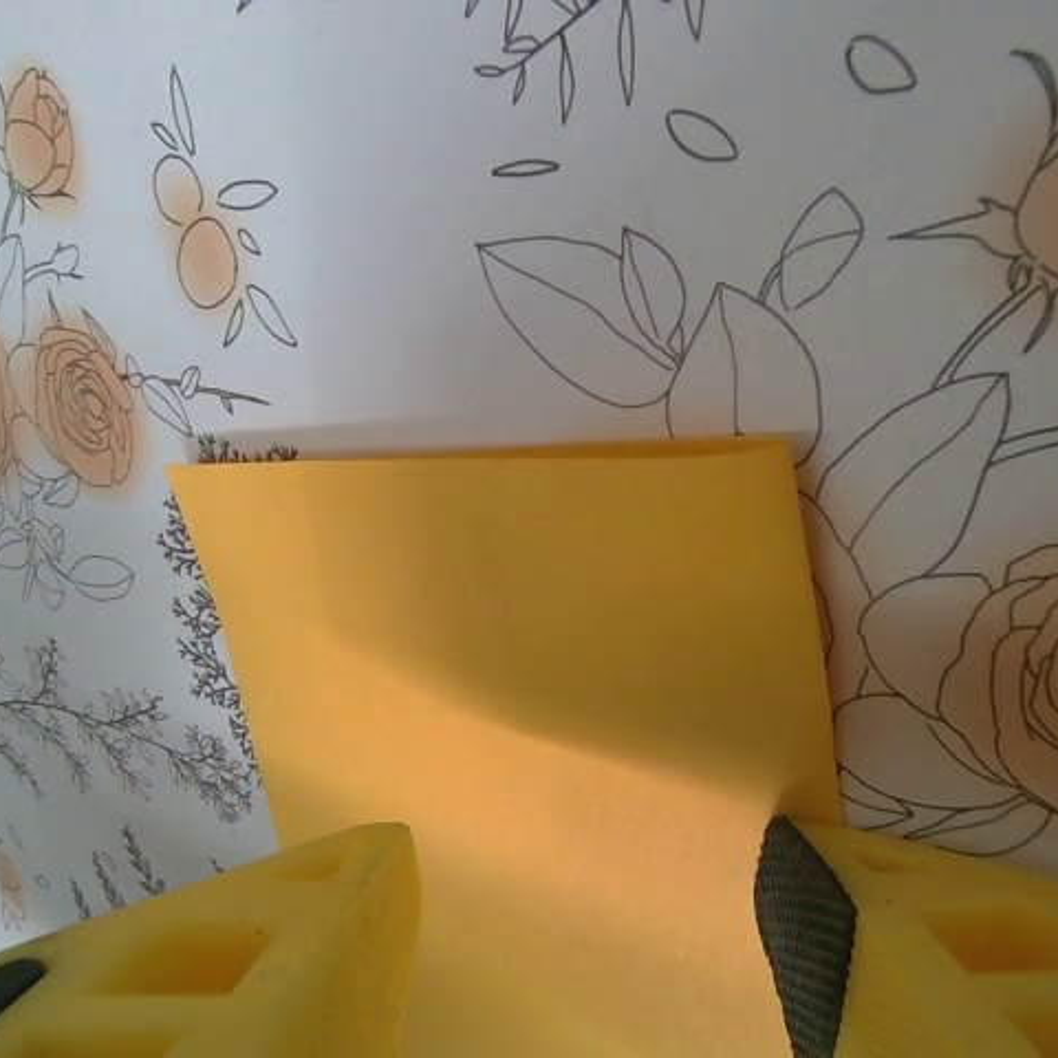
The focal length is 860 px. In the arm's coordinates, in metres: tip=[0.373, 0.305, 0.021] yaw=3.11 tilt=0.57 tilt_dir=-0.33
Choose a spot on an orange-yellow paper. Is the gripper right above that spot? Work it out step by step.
Orange-yellow paper: at (545, 655)
Going straight down, the gripper lands at: (642, 815)
Gap right in the image ~ -0.013 m
Gap up in the image ~ 0.018 m
Image right, in the arm's axes = (cos(yaw), sin(yaw)) = (cos(3.11), sin(3.11)) = (-1.000, 0.032)
Image up, in the arm's axes = (-sin(yaw), cos(yaw)) = (-0.032, -1.000)
Move = gap right * image right + gap up * image up = -0.013 * (-1.000, 0.032) + 0.018 * (-0.032, -1.000) = (0.012, -0.018) m
Target = tip + move = (0.373, 0.305) + (0.012, -0.018) = (0.385, 0.287) m
Distance to move = sqrt(0.012**2 + (-0.018)**2) = 0.022 m
Lined up (within 0.02 m)? 0.022 >= 0.02, so no
